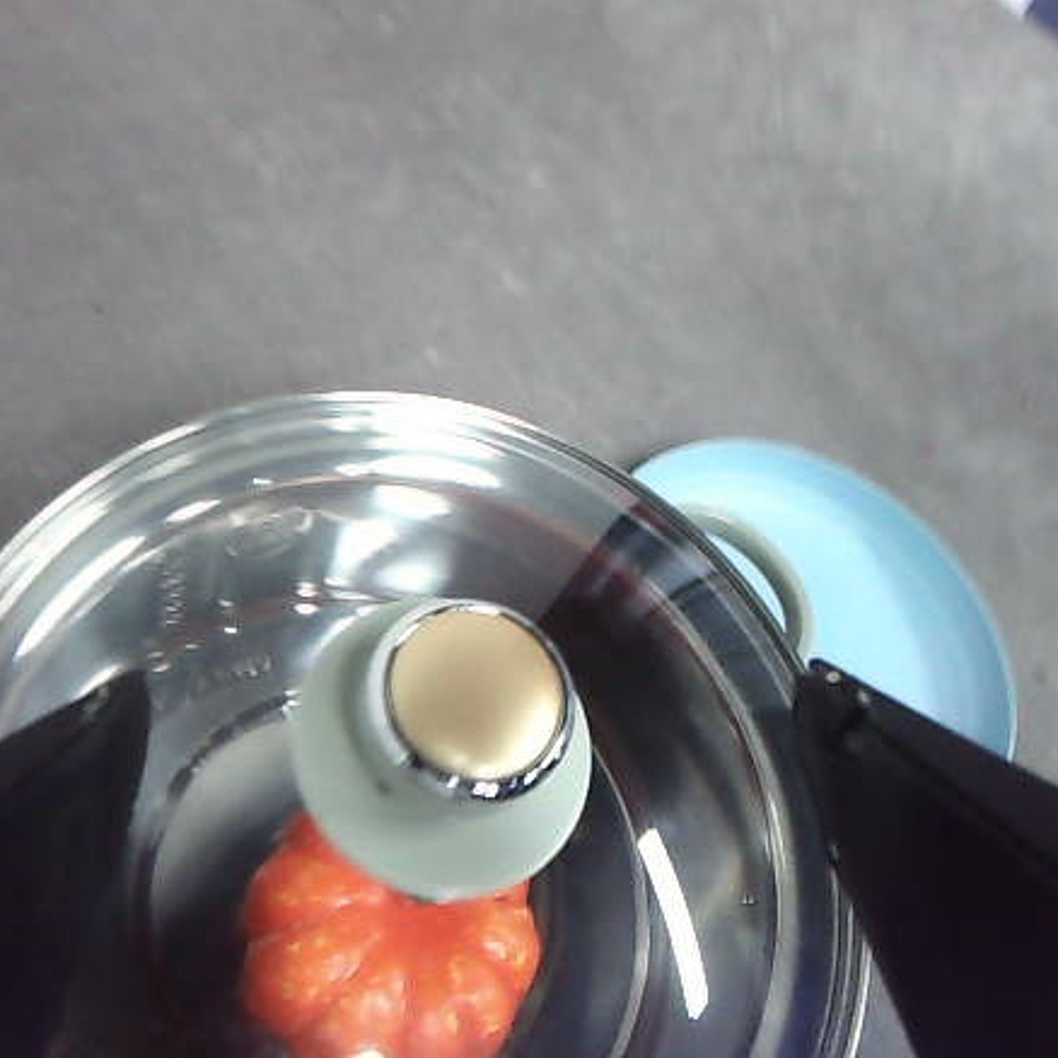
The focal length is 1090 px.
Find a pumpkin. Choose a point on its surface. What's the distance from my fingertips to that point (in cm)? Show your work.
Where the fingertips would meet: pixel (473, 701), depth ~ 13.3 cm
Pumpkin: pixel (387, 962), depth ~ 26.2 cm
Forward = object depth - fingertip depth = 26.2 - 13.3 = 12.9 cm
Right of the fingertips ~ -2.1 cm
Down from the fingertips ~ 8.8 cm
Straight-line distance = sqrt(forward**2 + right**2 + down**2) = sqrt(12.9**2 + (-2.1)**2 + 8.8**2) = 15.8 cm
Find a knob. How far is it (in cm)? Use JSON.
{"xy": [445, 745], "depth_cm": 22.2}
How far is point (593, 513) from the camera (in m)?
0.34
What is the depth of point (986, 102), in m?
0.81
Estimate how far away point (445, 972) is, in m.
0.27
